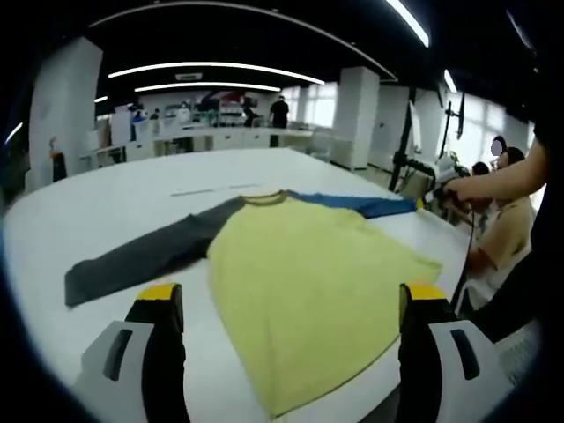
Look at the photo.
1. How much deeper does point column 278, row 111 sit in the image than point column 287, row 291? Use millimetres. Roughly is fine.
about 4293 mm
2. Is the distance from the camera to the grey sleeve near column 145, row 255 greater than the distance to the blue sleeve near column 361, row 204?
no
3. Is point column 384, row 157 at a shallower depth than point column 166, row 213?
no
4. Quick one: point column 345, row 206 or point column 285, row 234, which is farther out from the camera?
point column 345, row 206
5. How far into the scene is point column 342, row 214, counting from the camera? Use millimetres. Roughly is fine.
about 419 mm
